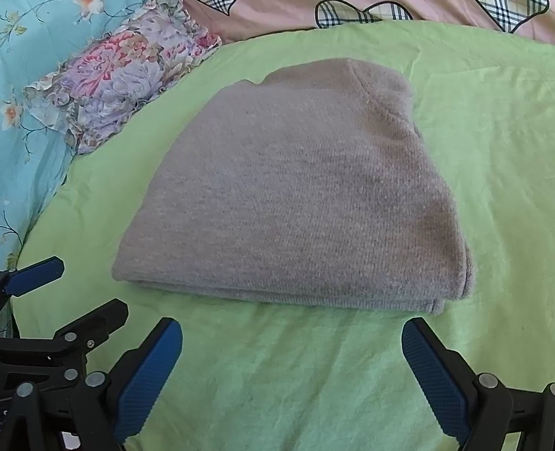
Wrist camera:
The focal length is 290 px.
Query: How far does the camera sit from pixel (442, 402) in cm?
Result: 6.6 centimeters
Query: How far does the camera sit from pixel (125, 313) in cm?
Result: 15.8 centimeters
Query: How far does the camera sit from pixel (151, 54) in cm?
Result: 53.3 centimeters
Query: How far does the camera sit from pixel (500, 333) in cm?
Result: 12.2 centimeters
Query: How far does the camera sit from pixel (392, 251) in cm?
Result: 13.9 centimeters
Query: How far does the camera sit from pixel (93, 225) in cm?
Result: 30.5 centimeters
